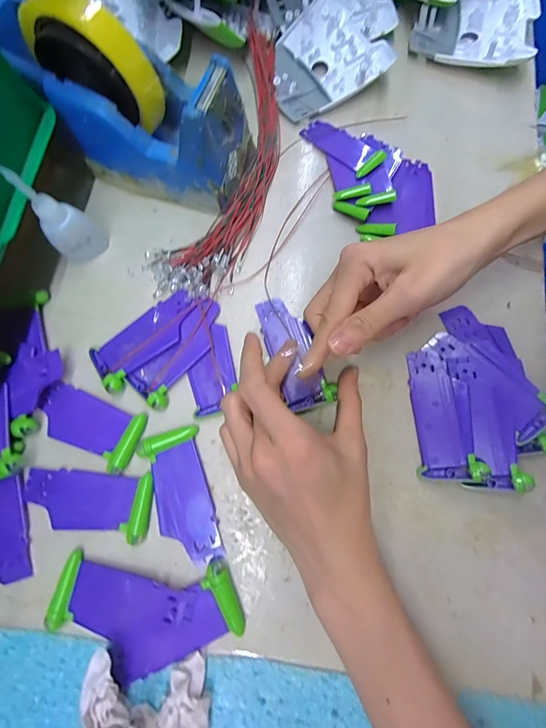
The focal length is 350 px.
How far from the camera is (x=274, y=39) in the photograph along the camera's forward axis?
30.6 centimetres

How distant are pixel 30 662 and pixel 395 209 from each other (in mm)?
411

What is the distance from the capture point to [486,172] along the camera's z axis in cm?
29.6

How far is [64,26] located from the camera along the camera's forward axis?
0.643ft

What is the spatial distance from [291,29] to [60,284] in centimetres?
31.5

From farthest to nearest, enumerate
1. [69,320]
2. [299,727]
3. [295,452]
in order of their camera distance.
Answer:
[69,320]
[299,727]
[295,452]

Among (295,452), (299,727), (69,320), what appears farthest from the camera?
(69,320)

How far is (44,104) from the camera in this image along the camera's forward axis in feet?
0.735

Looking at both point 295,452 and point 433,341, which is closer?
point 295,452

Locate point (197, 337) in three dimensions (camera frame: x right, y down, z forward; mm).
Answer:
(-59, -23, 271)

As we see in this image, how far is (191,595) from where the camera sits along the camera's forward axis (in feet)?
0.800

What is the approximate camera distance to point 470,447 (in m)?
0.254

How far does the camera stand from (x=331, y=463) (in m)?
0.212

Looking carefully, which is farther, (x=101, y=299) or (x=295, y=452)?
(x=101, y=299)

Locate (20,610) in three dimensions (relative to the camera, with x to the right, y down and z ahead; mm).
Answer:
(-168, 161, 252)

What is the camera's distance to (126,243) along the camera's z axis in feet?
0.964

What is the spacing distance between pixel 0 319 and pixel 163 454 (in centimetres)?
16.8

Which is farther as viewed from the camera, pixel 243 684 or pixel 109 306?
pixel 109 306

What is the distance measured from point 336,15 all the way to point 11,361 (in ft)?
1.358

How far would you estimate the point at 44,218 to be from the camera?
236 mm

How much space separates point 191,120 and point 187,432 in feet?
0.693

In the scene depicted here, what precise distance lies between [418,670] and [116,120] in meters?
0.379

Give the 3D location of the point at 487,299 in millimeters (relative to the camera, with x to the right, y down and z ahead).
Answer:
(172, -54, 278)
